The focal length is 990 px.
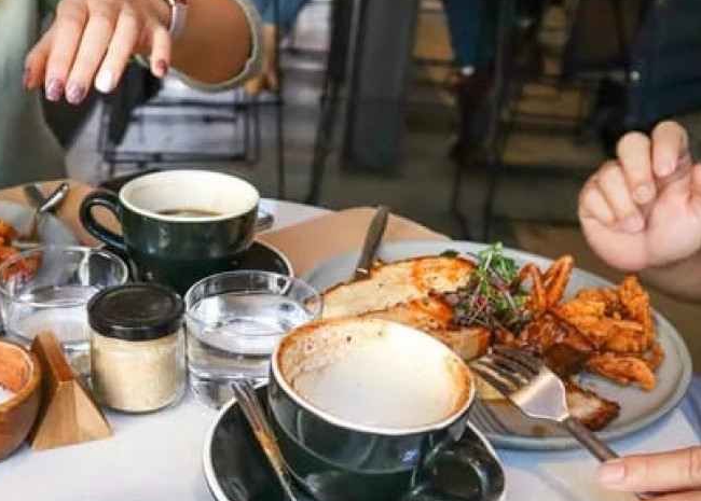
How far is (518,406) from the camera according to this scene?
0.75 meters

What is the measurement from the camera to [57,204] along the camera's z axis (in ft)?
3.51

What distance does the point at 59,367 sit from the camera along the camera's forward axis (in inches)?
28.2

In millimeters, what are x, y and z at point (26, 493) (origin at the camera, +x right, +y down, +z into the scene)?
(-219, 165, 669)

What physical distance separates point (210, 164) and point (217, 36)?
2019 mm

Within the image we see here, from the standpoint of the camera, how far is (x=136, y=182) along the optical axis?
2.95ft

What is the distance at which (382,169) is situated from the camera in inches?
131

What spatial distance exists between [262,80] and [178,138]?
369 millimetres

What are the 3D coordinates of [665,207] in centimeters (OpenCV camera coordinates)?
(30, -4, 94)

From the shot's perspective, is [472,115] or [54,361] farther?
[472,115]

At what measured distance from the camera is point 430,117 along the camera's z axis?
3.80 meters

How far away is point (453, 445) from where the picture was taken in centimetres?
66

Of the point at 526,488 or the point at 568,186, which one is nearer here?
the point at 526,488

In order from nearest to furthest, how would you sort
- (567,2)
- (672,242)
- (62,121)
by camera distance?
(672,242) → (62,121) → (567,2)

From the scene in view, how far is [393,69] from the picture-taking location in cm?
319

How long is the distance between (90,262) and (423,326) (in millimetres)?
299

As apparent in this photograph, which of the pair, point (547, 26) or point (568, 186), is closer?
point (568, 186)

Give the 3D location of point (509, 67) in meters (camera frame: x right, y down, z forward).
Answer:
(0.53, -0.61, 3.28)

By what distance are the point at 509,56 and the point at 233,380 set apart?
2622mm

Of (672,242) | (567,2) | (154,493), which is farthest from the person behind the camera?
(567,2)

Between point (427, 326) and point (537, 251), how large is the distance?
204 centimetres

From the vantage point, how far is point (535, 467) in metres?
0.75

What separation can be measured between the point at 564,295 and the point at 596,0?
259 cm
